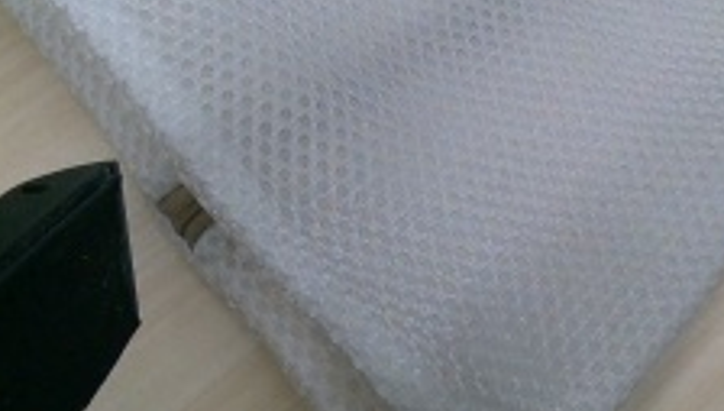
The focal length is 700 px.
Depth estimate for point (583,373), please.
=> It's about 15 cm away.
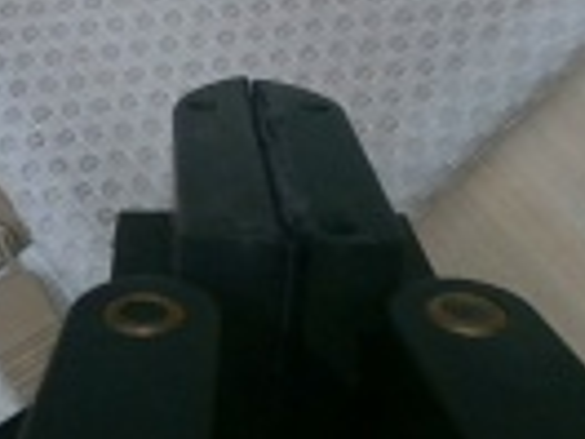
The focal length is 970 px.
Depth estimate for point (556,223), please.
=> It's about 15 cm away.
